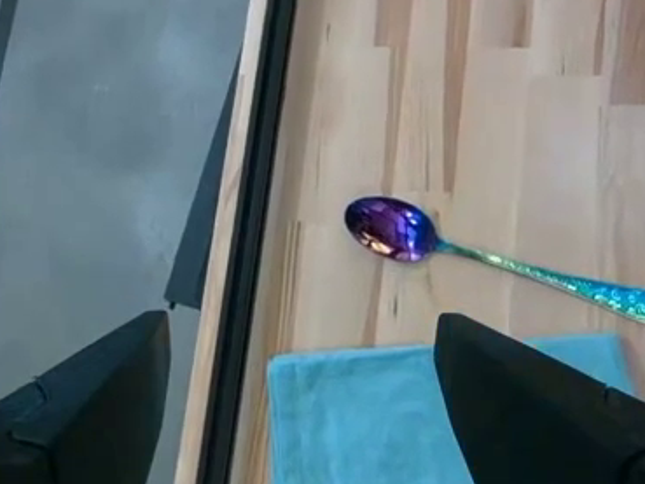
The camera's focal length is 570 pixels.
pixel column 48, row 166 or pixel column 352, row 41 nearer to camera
Going with pixel column 352, row 41.

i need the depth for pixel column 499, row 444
It's about 8.8cm away.

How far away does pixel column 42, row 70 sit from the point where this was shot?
It's 163.1cm away.

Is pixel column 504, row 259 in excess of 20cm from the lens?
Yes

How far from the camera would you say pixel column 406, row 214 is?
40.2cm from the camera.

